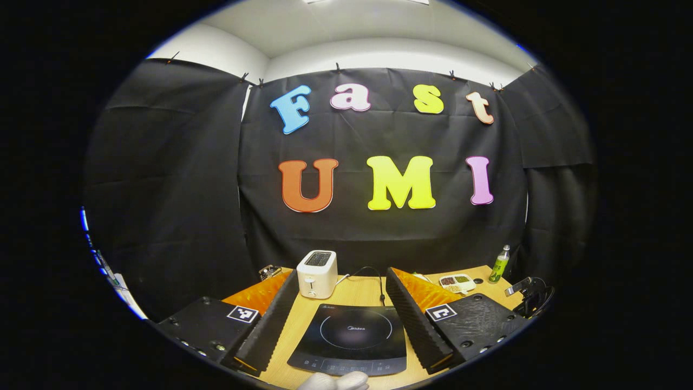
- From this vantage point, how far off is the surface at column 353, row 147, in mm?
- 840 millimetres
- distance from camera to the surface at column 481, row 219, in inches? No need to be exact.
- 30 inches
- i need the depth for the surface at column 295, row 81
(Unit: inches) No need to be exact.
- 33 inches
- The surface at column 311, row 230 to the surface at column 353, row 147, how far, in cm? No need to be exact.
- 53 centimetres
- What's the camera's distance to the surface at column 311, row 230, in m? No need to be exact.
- 0.87 metres
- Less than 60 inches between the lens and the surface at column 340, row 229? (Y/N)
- Y
